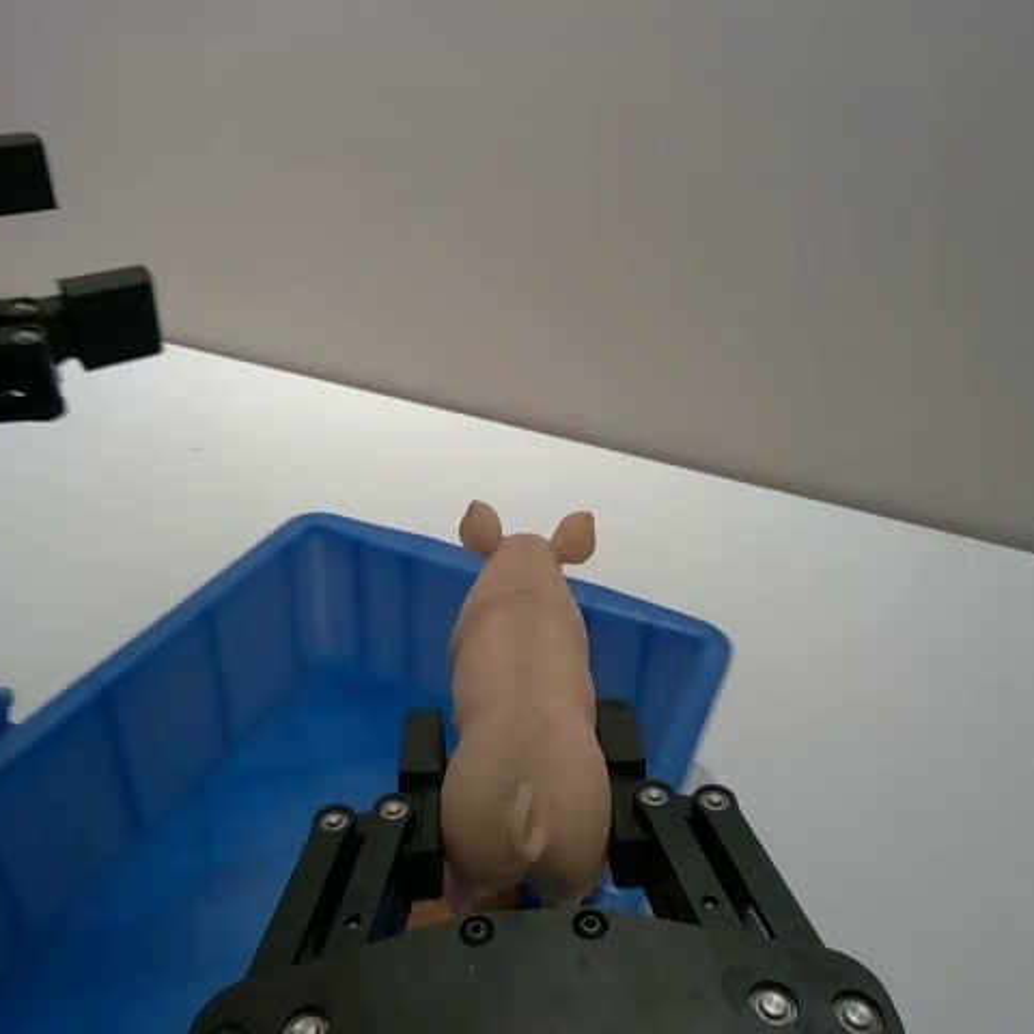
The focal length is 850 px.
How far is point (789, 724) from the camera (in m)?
0.36
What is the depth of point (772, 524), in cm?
49.8
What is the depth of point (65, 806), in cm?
25.6
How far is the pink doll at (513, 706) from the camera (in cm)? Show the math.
Real size ≈ 2.6 cm
Edge pixels: (453, 706), (595, 706)
Apparent size = 595 - 453 = 142 px
Depth = focal length · real size / apparent size = 850 · 2.6 / 142 = 15.6 cm
